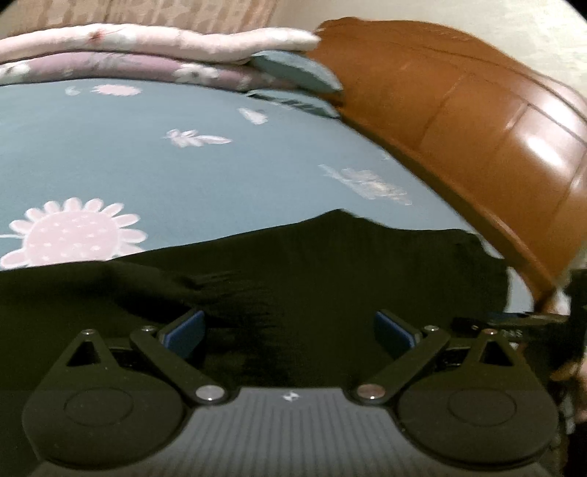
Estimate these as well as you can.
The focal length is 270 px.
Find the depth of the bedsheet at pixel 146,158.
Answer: roughly 0.325 metres
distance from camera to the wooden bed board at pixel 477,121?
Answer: roughly 0.653 metres
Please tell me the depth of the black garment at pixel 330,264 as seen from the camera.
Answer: roughly 0.277 metres
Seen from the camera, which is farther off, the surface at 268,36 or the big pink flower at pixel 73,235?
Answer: the surface at 268,36
